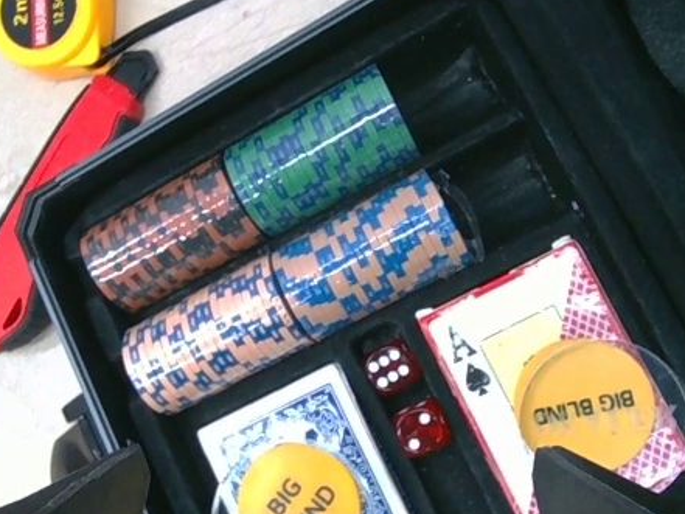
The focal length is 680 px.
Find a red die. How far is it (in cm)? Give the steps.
Pixel: (418, 423)
Opposite edges: (412, 405), (431, 453)
Size in the image = sqrt((431 - 412)^2 + (453 - 405)^2) = 52 px
Physical size: about 1.9 cm
Distance = focal length * physical size / size in the image = 680 * 1.9 / 52 = 24.8 cm
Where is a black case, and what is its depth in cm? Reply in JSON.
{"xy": [592, 132], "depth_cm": 22.3}
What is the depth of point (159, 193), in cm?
26.5
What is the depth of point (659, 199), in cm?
20.7
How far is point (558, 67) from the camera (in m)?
0.224
